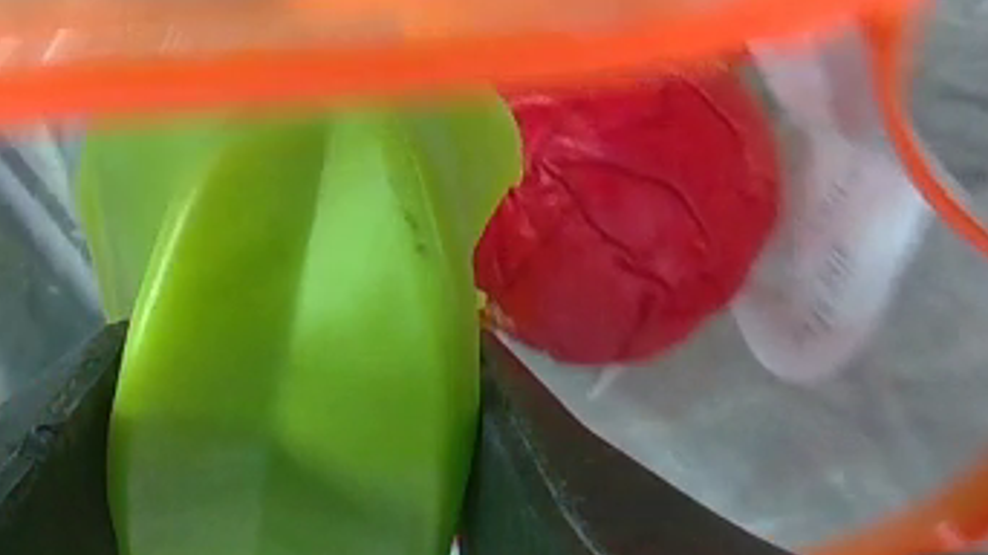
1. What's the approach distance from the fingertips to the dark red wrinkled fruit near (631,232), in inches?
2 inches
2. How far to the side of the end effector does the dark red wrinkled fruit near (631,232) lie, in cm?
right by 6 centimeters
